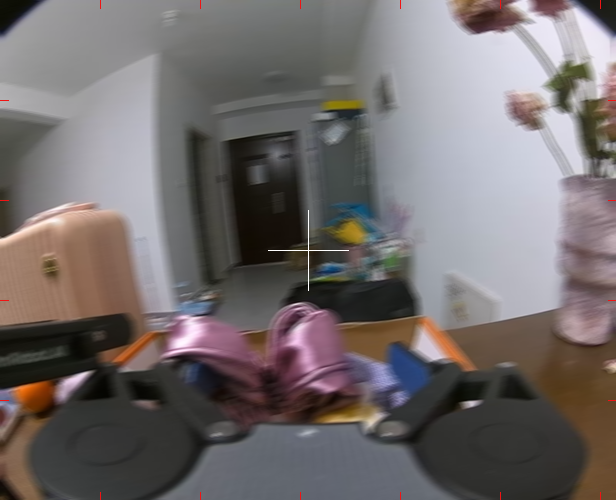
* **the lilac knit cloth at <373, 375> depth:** 14.3 centimeters
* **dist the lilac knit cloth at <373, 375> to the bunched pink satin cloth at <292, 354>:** 5.2 centimeters
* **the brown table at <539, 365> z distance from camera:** 26.0 centimeters
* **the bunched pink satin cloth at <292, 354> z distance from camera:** 11.8 centimeters
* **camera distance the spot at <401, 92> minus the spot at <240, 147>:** -273.1 centimeters
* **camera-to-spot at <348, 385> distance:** 11.1 centimeters
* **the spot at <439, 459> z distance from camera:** 4.3 centimeters
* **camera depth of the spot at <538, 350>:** 29.0 centimeters
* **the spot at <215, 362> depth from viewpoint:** 10.4 centimeters
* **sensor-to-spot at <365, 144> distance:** 254.7 centimeters
